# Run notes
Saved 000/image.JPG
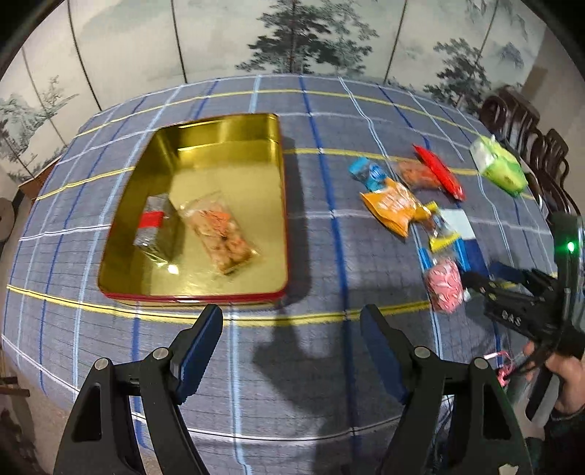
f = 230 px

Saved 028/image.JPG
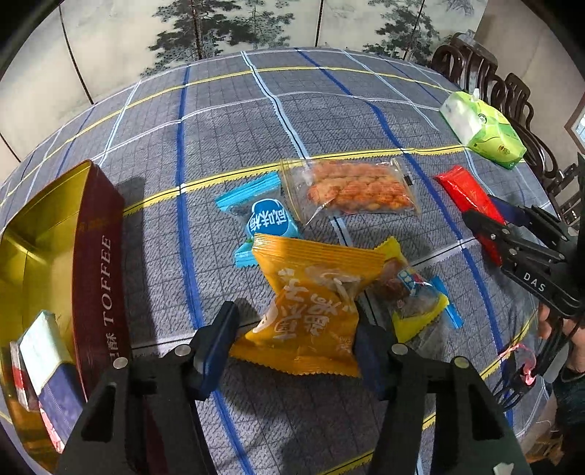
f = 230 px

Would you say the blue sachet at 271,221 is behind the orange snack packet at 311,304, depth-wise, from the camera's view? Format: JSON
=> {"estimate": true}
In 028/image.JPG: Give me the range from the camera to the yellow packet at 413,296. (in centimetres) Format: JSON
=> {"estimate_cm": 10.9}
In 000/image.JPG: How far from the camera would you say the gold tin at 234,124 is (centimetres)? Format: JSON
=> {"estimate_cm": 26.1}
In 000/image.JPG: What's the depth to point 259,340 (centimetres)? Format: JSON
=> {"estimate_cm": 18.0}
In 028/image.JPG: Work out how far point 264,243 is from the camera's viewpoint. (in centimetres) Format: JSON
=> {"estimate_cm": 10.6}
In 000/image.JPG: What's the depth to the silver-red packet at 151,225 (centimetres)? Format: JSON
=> {"estimate_cm": 18.5}
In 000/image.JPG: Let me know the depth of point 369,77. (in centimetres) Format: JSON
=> {"estimate_cm": 80.9}
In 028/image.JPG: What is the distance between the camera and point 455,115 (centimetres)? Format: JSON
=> {"estimate_cm": 21.5}
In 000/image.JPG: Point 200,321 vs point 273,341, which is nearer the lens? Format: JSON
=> {"estimate": "point 200,321"}
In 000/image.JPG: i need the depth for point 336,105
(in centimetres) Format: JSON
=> {"estimate_cm": 36.2}
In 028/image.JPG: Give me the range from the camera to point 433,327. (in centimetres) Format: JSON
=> {"estimate_cm": 10.5}
